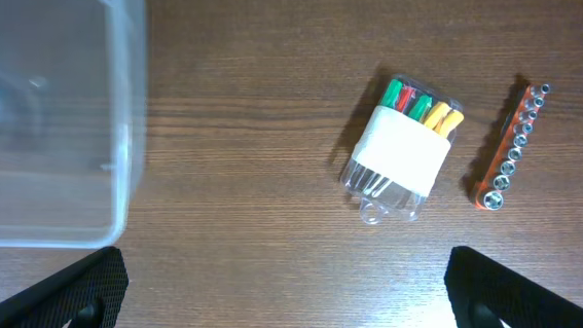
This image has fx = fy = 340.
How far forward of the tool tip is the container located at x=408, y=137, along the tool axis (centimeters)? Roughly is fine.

18cm

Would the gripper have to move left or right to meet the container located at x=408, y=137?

right

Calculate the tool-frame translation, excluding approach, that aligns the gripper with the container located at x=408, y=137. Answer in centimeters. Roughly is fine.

11cm right, then 4cm down

